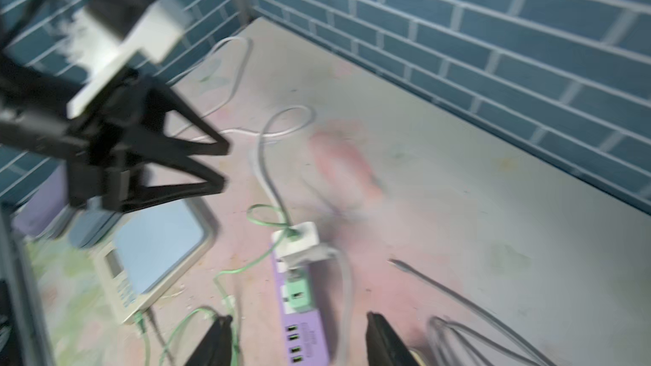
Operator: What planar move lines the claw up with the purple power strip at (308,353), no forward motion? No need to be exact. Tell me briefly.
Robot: You'd go 2 centimetres right and 25 centimetres down.
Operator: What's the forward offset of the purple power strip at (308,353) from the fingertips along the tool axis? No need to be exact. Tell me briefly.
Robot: About 15 centimetres.
